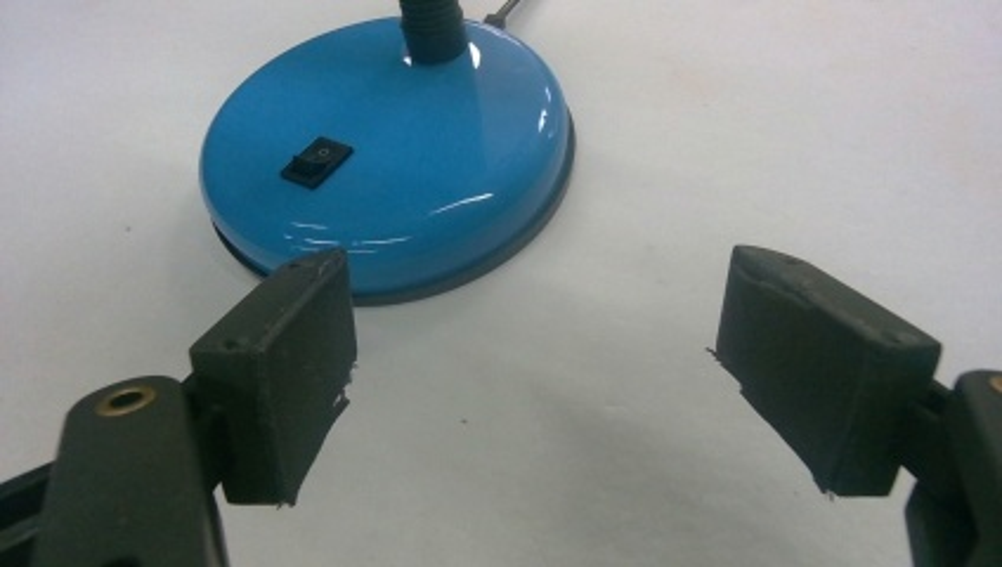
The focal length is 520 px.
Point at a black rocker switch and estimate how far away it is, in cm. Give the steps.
Position in the image: (317, 161)
Edge pixels: (295, 182), (335, 142)
Apparent span = sqrt((335 - 295)^2 + (182 - 142)^2) = 57 px
True span ≈ 2.0 cm
Distance from the camera = focal length * true span / apparent span = 520 * 2.0 / 57 = 18.2 cm
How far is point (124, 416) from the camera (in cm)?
6.1
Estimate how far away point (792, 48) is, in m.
0.228
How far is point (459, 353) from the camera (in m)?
0.156
